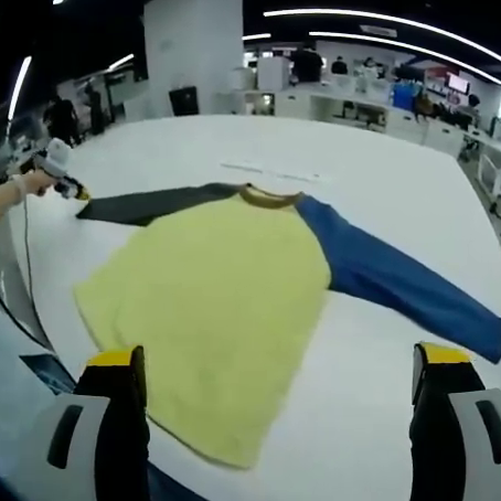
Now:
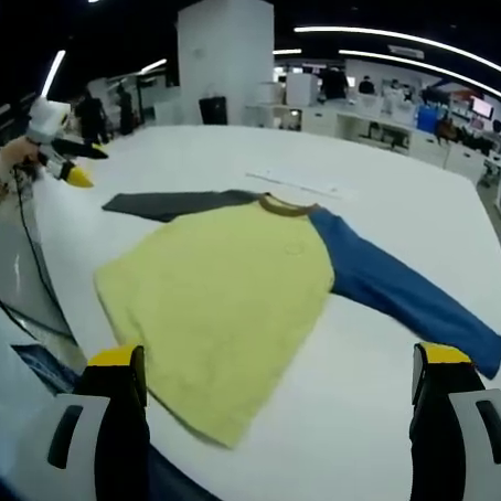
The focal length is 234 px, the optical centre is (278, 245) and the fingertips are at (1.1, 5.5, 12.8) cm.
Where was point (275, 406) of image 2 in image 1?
[282, 418]
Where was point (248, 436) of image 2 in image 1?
[257, 453]
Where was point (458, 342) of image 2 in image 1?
[460, 330]
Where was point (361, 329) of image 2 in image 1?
[363, 326]
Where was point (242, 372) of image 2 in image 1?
[242, 387]
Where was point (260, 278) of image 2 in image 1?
[251, 280]
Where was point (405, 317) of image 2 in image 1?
[405, 308]
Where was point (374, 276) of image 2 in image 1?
[370, 266]
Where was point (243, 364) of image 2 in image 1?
[243, 378]
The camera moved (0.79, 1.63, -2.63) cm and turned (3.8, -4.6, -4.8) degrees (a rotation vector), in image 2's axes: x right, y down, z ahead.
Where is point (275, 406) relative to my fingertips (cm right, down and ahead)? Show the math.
Same point in image 1: (282, 418)
Lens distortion: too large to triangulate
Depth: about 19.4 cm
Right of the camera: about -0.3 cm
Down from the camera: about 16.2 cm
From the fingertips = (right, down, depth) - fingertips = (-0.3, 16.2, 19.4) - (1.1, 5.5, 12.8) = (-1.4, 10.7, 6.6) cm
Between the fingers? no
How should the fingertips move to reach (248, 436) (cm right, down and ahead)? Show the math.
Same point in image 1: (257, 453)
Lens distortion: too large to triangulate
Depth: about 16.8 cm
Right of the camera: about -2.9 cm
Down from the camera: about 18.5 cm
From the fingertips = (right, down, depth) - fingertips = (-2.9, 18.5, 16.8) - (1.1, 5.5, 12.8) = (-4.0, 13.0, 4.0) cm
Between the fingers? no
